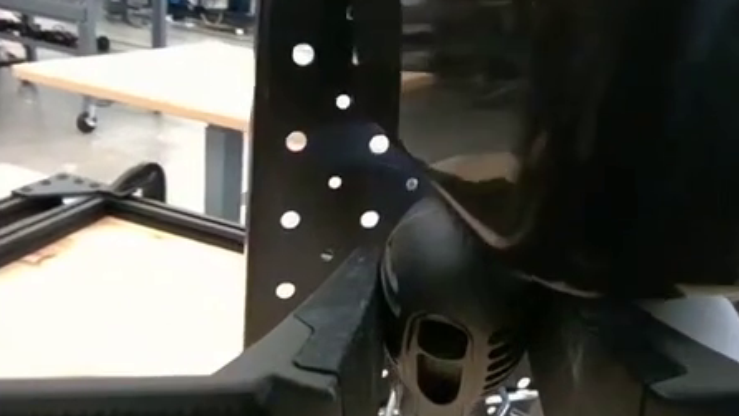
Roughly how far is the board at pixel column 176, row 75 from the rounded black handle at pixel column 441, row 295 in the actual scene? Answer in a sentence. My estimate is 124 centimetres.
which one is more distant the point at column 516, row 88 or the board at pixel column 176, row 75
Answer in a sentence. The more distant is the board at pixel column 176, row 75.
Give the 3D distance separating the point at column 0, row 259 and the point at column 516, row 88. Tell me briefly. Estimated: 49 centimetres.
